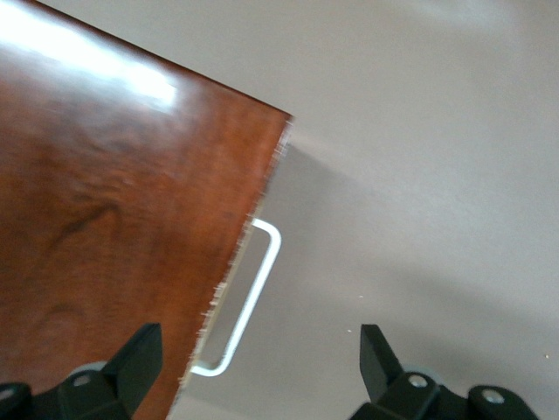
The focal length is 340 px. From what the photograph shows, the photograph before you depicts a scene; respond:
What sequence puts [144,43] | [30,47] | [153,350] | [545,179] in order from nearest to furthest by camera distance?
[153,350], [30,47], [144,43], [545,179]

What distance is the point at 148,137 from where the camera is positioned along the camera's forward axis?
251 millimetres

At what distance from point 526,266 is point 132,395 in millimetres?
570

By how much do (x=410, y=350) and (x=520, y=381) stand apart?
7.40 inches

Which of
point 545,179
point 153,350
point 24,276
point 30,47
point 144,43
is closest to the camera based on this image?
point 153,350

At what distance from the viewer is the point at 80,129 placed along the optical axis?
0.811 feet

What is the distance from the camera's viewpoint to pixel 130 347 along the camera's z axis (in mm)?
128

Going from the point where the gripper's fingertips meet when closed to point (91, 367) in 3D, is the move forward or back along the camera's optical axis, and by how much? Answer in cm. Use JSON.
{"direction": "back", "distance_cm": 4.3}

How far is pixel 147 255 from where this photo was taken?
262mm

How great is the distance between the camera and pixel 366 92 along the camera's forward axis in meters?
0.46

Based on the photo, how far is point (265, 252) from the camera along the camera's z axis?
19.05 inches

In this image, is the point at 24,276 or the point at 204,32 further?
the point at 204,32

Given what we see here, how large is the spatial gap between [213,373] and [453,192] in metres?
0.44

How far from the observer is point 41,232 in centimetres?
25.5

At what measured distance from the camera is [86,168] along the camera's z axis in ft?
0.82

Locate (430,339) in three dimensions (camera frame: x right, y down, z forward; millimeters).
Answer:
(225, 192, 512)

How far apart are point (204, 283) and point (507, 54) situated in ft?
1.64

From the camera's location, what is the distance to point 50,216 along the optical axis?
25.4 centimetres

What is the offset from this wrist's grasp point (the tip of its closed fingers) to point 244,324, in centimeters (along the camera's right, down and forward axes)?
(-4.4, 9.9, 33.2)

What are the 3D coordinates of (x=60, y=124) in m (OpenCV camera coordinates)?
(-0.162, -0.065, 0.246)

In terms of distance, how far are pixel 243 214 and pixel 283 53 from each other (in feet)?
0.94

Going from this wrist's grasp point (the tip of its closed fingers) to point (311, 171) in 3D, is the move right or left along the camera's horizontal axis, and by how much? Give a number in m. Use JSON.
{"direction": "right", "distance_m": 0.051}

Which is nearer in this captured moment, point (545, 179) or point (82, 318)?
point (82, 318)

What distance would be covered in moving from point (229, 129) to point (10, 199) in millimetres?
172

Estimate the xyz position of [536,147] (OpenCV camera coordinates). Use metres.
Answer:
(0.366, -0.095, 0.482)

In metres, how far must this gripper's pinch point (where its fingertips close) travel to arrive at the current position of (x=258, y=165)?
0.14

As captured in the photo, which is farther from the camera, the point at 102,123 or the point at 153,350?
the point at 102,123
